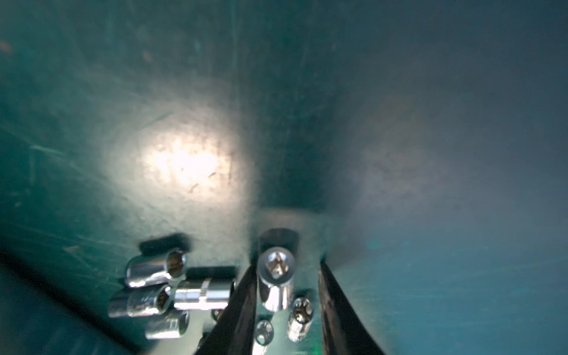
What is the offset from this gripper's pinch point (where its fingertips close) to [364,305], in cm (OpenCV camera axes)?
(4.7, 2.3, 2.1)

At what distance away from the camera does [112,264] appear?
91 mm

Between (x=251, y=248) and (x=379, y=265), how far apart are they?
0.060 m

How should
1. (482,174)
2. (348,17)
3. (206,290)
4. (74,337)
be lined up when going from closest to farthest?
(348,17) < (482,174) < (206,290) < (74,337)

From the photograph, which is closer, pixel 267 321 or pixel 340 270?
pixel 340 270

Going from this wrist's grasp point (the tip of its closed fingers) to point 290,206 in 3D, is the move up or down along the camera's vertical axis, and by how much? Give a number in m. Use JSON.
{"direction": "up", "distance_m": 0.039}

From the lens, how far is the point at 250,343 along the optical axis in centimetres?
8.0

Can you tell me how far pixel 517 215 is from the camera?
75 millimetres

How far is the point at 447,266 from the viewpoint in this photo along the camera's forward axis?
0.094 metres

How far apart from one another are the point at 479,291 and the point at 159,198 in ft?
0.536

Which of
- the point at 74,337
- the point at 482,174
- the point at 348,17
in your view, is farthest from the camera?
the point at 74,337

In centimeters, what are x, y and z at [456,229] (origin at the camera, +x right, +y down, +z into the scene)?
(6.9, 2.1, 7.9)

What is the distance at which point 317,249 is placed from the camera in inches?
3.38

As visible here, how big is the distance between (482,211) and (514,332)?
5.81 inches

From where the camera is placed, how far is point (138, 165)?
0.201 feet

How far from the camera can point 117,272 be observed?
9.5cm

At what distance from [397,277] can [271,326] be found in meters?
0.082

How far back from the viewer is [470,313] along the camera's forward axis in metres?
0.124

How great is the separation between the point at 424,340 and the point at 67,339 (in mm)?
229

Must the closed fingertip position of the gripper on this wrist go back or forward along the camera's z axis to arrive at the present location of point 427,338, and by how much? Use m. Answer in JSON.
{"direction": "forward", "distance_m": 0.053}

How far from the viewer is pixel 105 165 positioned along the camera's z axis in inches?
2.41

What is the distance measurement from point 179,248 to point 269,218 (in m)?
0.039

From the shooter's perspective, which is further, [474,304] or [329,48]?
[474,304]

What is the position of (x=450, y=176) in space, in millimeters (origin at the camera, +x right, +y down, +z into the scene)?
(54, 2, 65)

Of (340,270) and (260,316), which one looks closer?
(340,270)

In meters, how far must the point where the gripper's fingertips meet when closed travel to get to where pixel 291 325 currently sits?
0.031

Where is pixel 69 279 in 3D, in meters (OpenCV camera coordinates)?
(-0.105, 0.050, 0.098)
